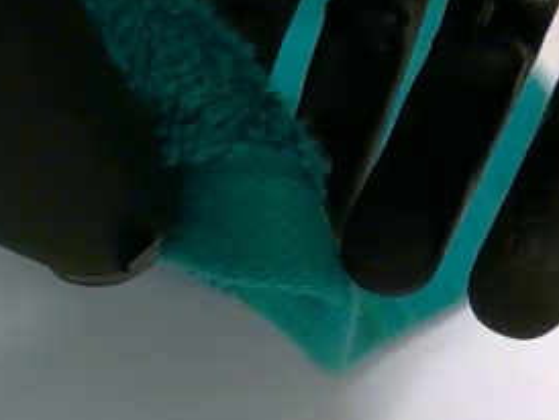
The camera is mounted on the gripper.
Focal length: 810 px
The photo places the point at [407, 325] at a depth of 25 cm.
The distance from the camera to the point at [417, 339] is 25 cm.
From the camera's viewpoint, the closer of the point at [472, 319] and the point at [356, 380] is the point at [356, 380].
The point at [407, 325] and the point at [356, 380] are 4 cm apart.
